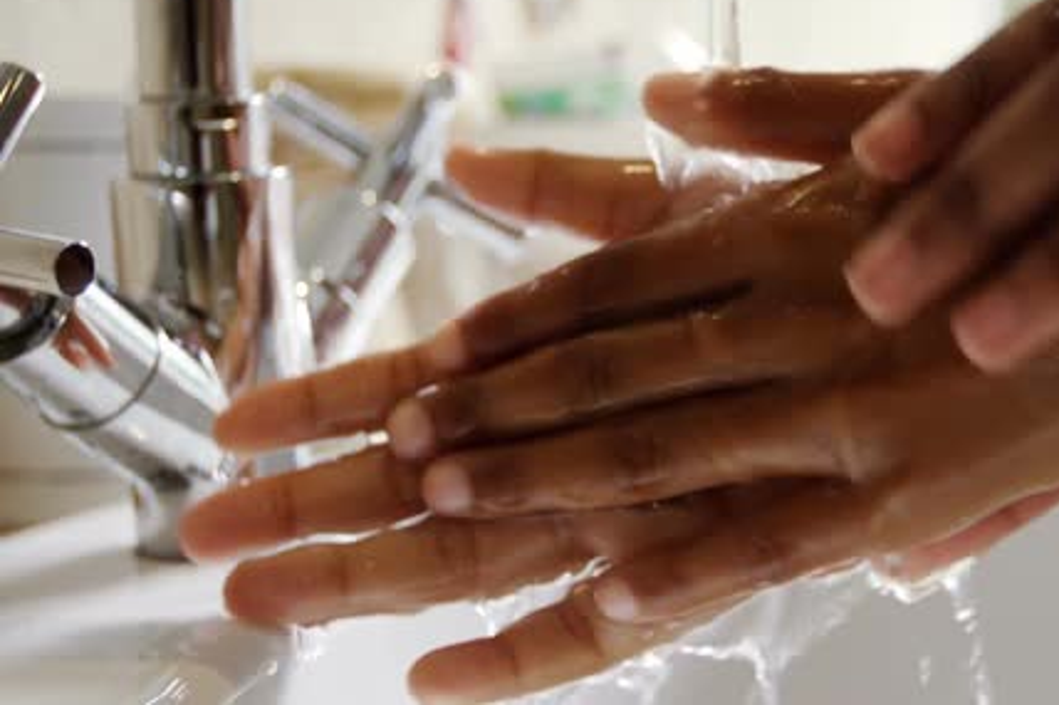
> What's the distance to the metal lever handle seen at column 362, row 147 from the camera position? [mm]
Around 544 millimeters.
